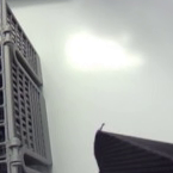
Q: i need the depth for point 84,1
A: 375 millimetres.
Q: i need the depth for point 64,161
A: 290 millimetres.
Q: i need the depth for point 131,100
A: 306 millimetres.
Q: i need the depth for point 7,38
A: 216 millimetres.
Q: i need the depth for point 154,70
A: 316 millimetres.
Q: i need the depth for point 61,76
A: 333 millimetres.
